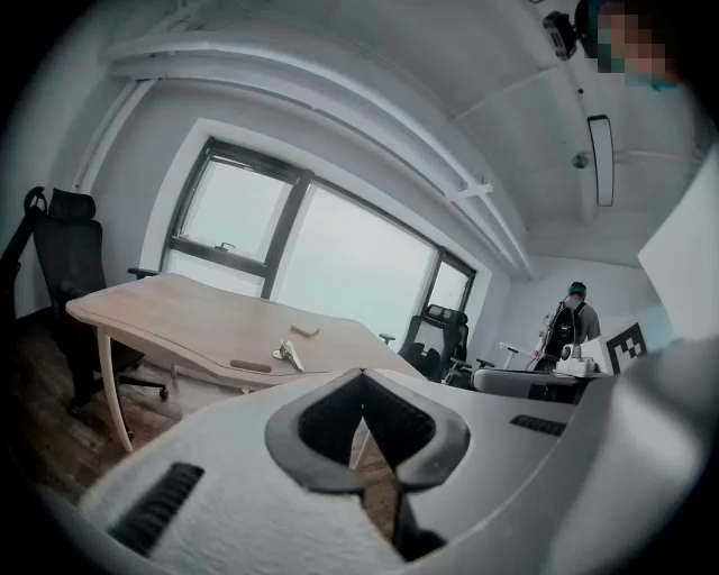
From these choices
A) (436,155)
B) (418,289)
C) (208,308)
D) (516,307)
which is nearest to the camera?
(208,308)

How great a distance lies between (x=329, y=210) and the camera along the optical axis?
1.433 m

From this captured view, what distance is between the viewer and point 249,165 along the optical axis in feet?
3.403

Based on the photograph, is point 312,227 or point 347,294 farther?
point 347,294

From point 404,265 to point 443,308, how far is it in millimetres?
624

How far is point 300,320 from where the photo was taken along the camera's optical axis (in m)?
0.910

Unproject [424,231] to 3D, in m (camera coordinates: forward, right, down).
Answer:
(1.743, 0.699, -0.595)

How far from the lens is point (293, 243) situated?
4.438 feet

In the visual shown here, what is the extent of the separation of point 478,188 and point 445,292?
147.4cm

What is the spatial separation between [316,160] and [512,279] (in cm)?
355.8

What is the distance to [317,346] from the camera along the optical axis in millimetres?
682

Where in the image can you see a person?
[566,327]

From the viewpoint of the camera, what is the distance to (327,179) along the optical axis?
4.246 feet

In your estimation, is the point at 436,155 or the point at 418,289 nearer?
the point at 436,155

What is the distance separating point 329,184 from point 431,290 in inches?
63.41

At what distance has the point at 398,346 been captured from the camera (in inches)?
80.44

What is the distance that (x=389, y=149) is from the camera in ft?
3.369

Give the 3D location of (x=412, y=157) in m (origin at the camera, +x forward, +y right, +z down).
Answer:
(0.999, 0.371, -0.906)
